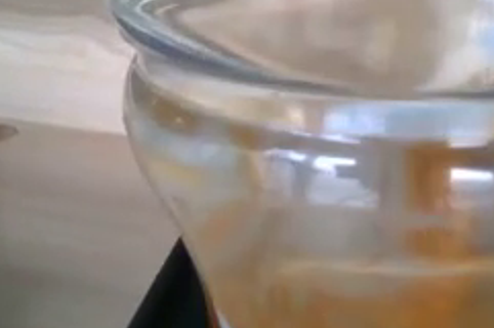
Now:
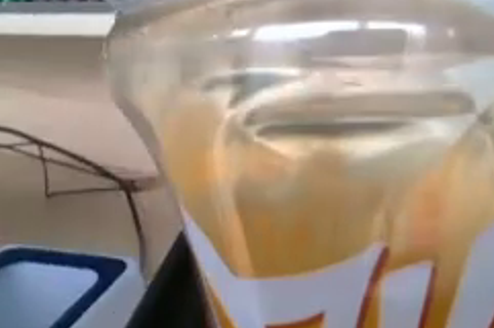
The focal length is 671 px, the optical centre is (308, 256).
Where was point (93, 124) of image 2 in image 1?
out of view
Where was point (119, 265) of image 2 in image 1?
out of view
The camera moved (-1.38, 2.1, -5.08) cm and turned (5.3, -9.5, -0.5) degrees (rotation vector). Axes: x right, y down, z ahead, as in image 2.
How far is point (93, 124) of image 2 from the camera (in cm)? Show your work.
In image 1: out of view, so can't triangulate
Depth by eye ≈ 75.0 cm
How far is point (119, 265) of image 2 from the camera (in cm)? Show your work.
In image 1: out of view, so can't triangulate
Depth by eye ≈ 37.0 cm
